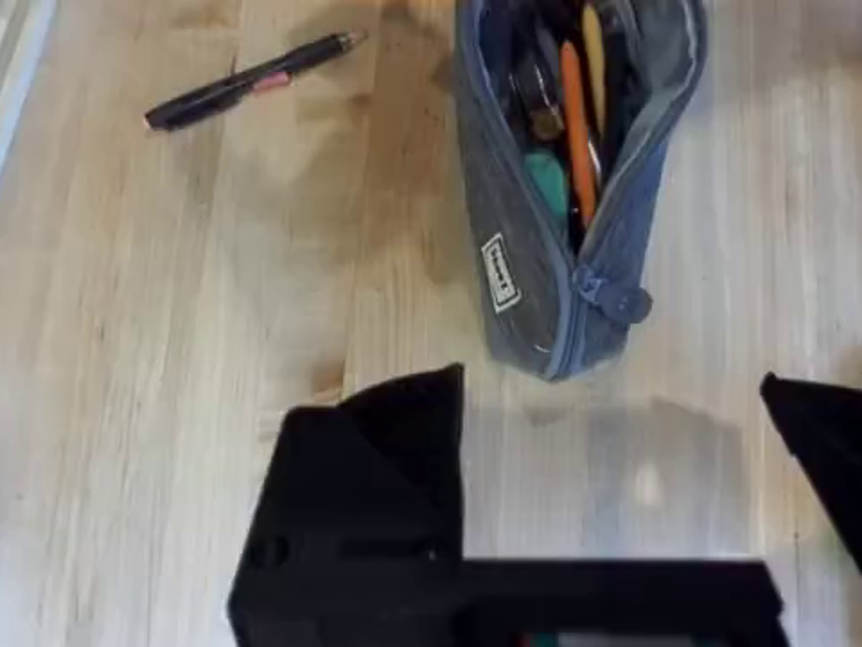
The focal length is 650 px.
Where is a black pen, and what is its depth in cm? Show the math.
Position in the image: (250, 81)
Edges: (150, 125), (354, 38)
Size in pixels = √((354 − 150)² + (125 − 38)²) = 222 px
Physical size ≈ 13.8 cm
Depth = focal length × physical size / size in pixels = 650 × 13.8 / 222 = 40.4 cm
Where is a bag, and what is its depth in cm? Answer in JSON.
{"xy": [571, 180], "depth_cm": 35.5}
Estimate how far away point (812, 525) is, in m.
0.346
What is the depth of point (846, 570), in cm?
34.1
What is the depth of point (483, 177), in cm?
33.2
